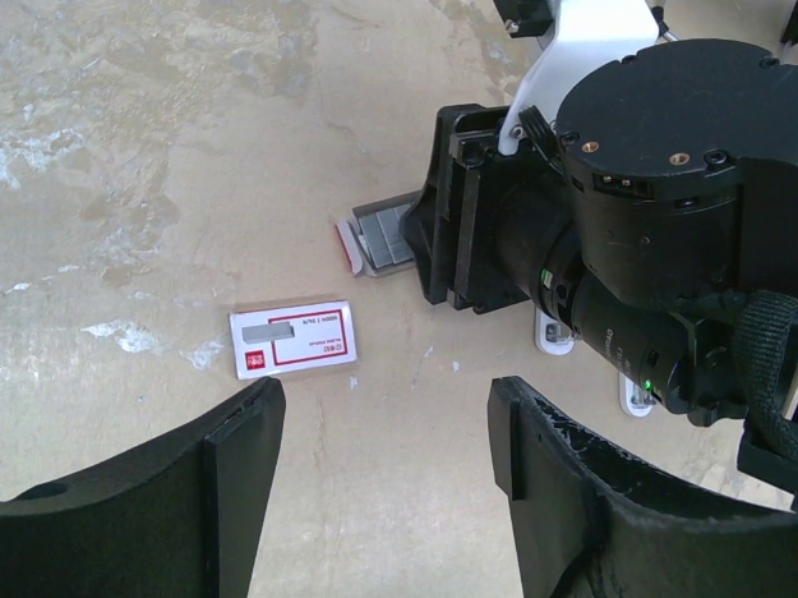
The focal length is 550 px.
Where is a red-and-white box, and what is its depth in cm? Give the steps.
Position in the image: (291, 339)
Edge pixels: (234, 347), (352, 332)
Size in pixels = √((352 - 234)² + (347 - 332)²) = 119 px
Physical size ≈ 6.6 cm
Distance from the camera = focal length · physical size / size in pixels = 550 · 6.6 / 119 = 30.5 cm
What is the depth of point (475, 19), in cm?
40.6
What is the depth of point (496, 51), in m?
0.409
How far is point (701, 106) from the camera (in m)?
0.129
